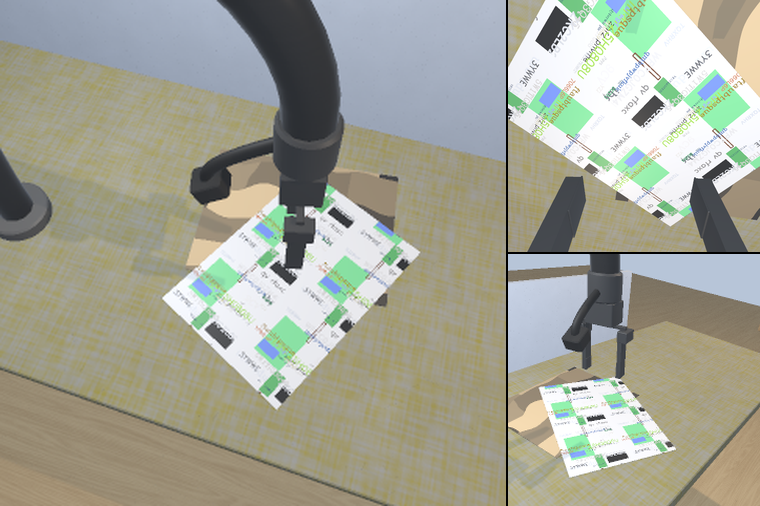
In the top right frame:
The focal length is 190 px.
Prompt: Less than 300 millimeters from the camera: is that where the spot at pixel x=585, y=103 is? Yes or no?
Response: Yes.

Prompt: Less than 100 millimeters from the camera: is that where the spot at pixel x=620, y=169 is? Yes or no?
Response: No.

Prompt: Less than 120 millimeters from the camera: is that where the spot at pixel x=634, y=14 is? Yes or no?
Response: No.

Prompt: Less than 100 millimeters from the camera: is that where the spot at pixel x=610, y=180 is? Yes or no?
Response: No.

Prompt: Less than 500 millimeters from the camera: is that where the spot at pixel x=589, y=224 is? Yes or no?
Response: Yes.

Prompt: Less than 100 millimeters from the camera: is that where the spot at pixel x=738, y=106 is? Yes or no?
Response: No.

